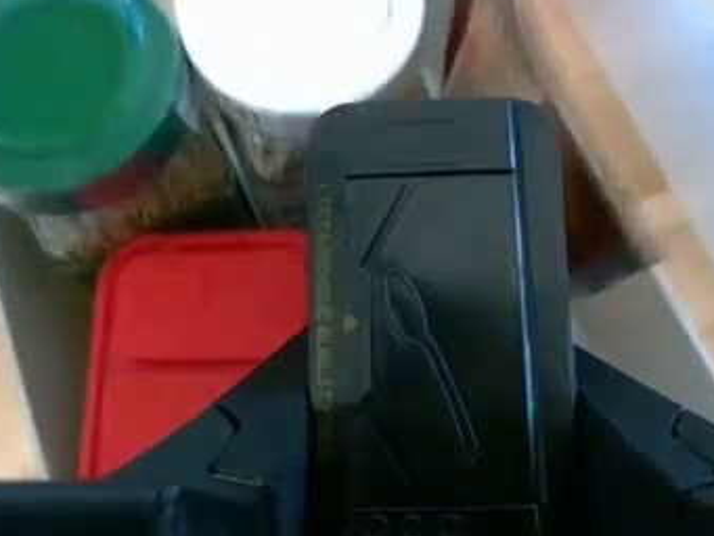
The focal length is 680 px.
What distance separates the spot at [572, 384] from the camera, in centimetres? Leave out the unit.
7.8

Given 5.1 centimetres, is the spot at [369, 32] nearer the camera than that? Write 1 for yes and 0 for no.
0

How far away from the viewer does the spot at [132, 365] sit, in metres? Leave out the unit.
0.127

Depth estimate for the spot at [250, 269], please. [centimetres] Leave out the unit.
13.0

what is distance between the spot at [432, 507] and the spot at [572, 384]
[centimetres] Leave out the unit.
2.1

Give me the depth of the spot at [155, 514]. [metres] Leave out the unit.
0.037

